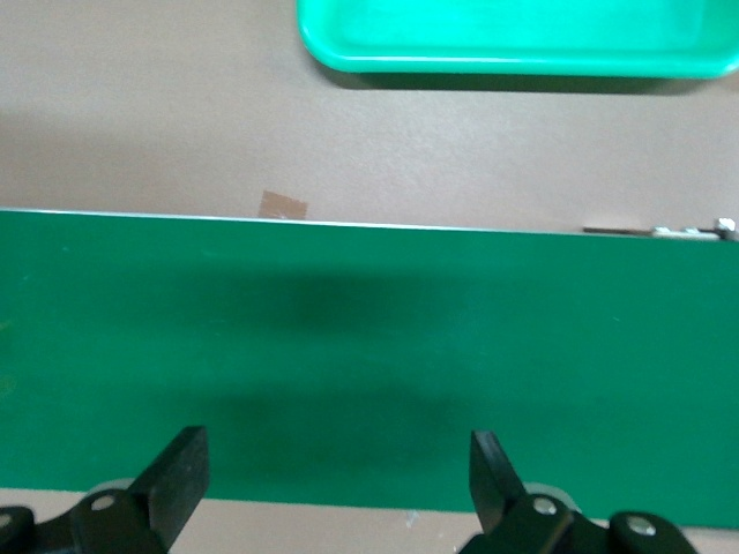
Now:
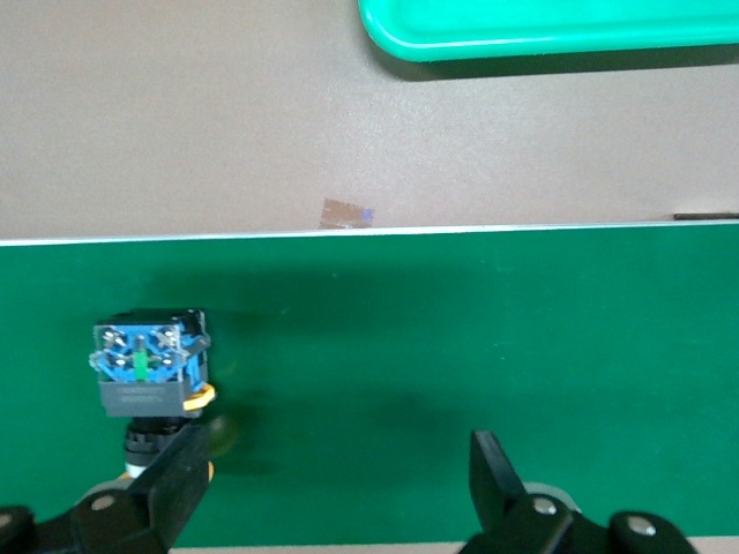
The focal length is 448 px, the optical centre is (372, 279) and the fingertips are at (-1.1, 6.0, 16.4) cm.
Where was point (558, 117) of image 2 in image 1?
[480, 130]
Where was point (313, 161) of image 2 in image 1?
[255, 155]
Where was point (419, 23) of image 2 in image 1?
[356, 37]
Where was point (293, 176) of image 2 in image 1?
[237, 167]
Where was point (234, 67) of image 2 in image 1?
[188, 65]
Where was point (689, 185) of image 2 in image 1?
[599, 202]
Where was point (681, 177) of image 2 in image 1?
[592, 194]
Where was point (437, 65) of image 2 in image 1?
[370, 76]
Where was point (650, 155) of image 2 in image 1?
[564, 171]
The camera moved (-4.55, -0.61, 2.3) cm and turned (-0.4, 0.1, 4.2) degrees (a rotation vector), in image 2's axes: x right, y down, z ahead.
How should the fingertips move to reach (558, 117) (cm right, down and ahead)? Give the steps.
Same point in image 1: (480, 130)
Lens distortion: small
Corrected for the turn = (480, 130) rotated by (0.4, -0.1, -4.2) degrees = (468, 119)
Shift in x = 468 - 558 = -90 px
Pixels from centre = 468 - 372 = 96 px
Depth = (focal length × move right - pixels from centre × move ahead) / shift = (448 × (-4.55) - 96 × 2.3) / (-90) = (-2038.4 - 220.8) / (-90) = -2259.2 / (-90) = 25.1 cm
Right of the camera = (x - centre x) × depth / focal length = (558 - 372) × 25.1 / 448 = 10.4 cm
Down from the camera = (y - centre y) × depth / focal length = (117 - 279) × 25.1 / 448 = -9.1 cm
Offset = (right, down, depth) - fingertips = (10.4, -9.1, 25.1) - (-1.1, 6.0, 16.4) = (11.5, -15.1, 8.7) cm
Would closing now pinch that exact spot? no
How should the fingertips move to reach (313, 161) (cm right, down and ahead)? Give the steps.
Same point in image 1: (255, 155)
Lens distortion: small
Corrected for the turn = (255, 155) rotated by (0.4, -0.1, -4.2) degrees = (245, 161)
Shift in x = 245 - 313 = -68 px
Pixels from centre = 245 - 372 = -127 px
Depth = (focal length × move right - pixels from centre × move ahead) / shift = (448 × (-4.55) - (-127) × 2.3) / (-68) = (-2038.4 - (-292.1)) / (-68) = -1746.3 / (-68) = 25.7 cm
Right of the camera = (x - centre x) × depth / focal length = (313 - 372) × 25.7 / 448 = -3.4 cm
Down from the camera = (y - centre y) × depth / focal length = (161 - 279) × 25.7 / 448 = -6.8 cm
Offset = (right, down, depth) - fingertips = (-3.4, -6.8, 25.7) - (-1.1, 6.0, 16.4) = (-2.3, -12.8, 9.3) cm
Would closing now pinch that exact spot? no
